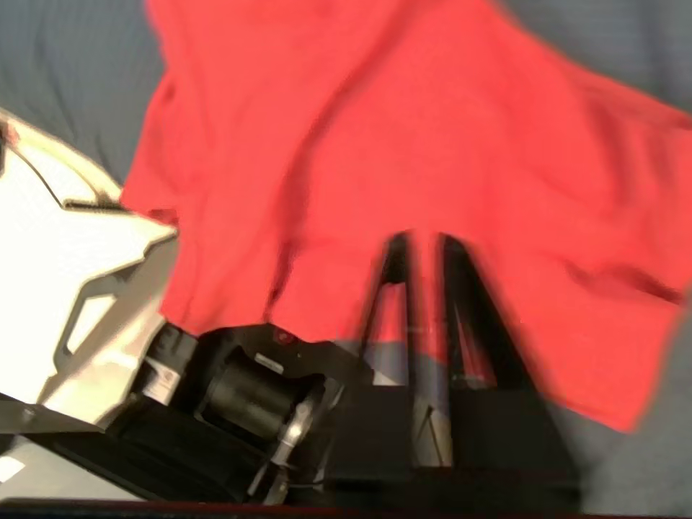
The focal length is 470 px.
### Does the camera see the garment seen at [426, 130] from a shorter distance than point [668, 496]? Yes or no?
yes

